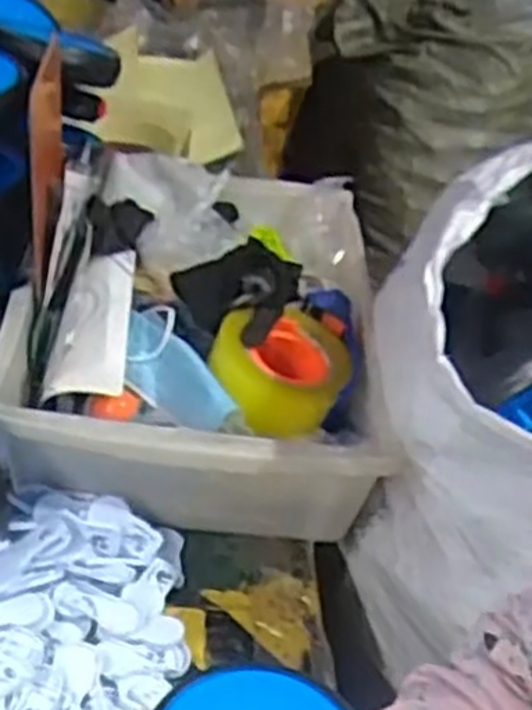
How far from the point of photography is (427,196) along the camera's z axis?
2.13m

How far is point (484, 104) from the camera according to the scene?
6.899ft

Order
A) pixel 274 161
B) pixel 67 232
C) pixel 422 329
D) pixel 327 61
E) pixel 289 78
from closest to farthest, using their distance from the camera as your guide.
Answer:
1. pixel 422 329
2. pixel 67 232
3. pixel 289 78
4. pixel 327 61
5. pixel 274 161

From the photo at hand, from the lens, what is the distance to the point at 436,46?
7.067 feet

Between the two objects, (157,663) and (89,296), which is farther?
(89,296)

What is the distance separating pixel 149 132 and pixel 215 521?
0.62 m

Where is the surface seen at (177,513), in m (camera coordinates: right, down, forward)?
(-0.076, 0.135, 0.812)

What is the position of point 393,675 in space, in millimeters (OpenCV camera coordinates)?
(113, 281, 827)

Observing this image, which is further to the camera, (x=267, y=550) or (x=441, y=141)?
(x=441, y=141)

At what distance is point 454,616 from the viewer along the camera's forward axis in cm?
70.4

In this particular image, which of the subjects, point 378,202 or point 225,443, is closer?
point 225,443

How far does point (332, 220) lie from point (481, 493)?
18.76 inches

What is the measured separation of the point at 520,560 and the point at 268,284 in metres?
0.34

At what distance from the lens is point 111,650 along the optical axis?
67.8 centimetres

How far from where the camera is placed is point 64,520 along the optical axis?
2.425ft

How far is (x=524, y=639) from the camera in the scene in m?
0.36

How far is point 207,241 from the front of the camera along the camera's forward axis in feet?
3.13

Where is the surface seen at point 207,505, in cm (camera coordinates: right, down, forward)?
(-4.9, 12.5, 79.5)

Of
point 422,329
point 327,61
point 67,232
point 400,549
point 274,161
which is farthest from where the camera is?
point 274,161

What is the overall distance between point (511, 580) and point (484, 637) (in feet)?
0.92

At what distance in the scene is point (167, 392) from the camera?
2.689 feet

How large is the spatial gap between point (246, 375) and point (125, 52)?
3.404ft

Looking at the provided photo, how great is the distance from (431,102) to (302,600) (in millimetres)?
1577
